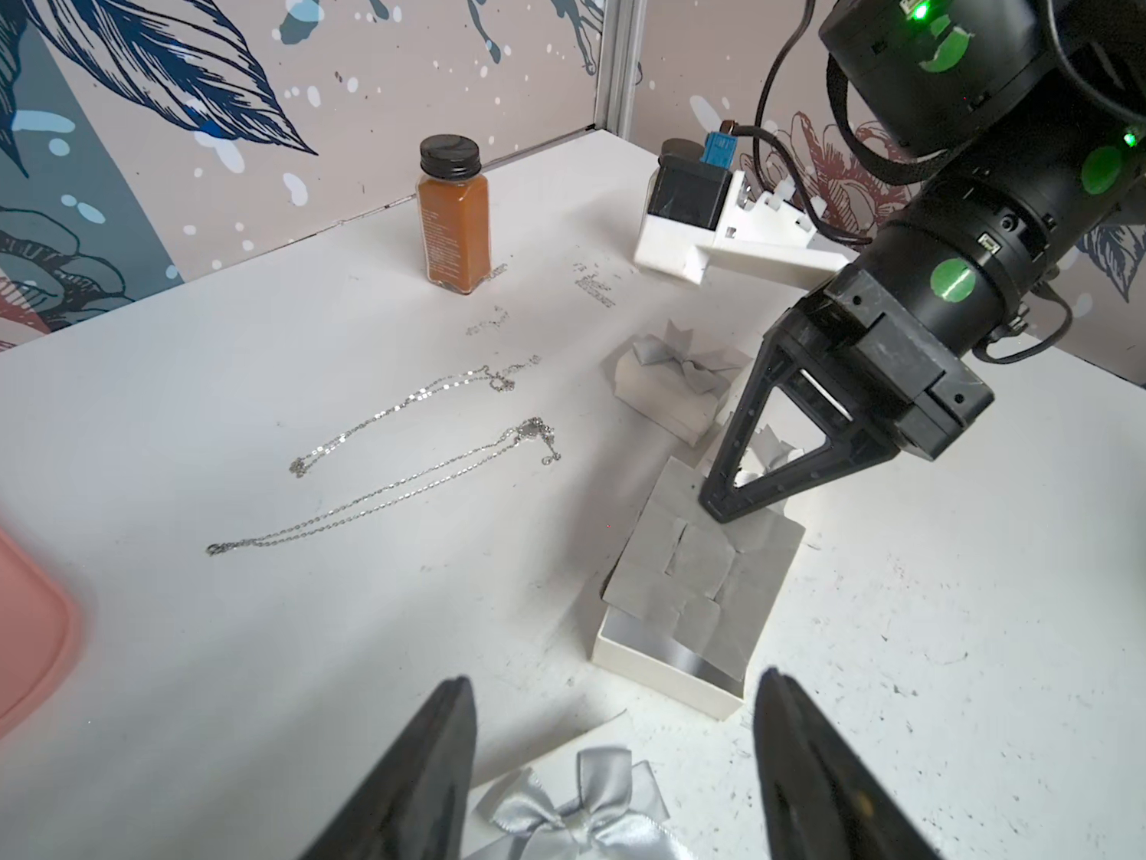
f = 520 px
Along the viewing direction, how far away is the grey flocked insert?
22.4 centimeters.
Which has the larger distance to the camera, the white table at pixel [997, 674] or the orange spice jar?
The orange spice jar.
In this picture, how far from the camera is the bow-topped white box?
18.3 centimeters.
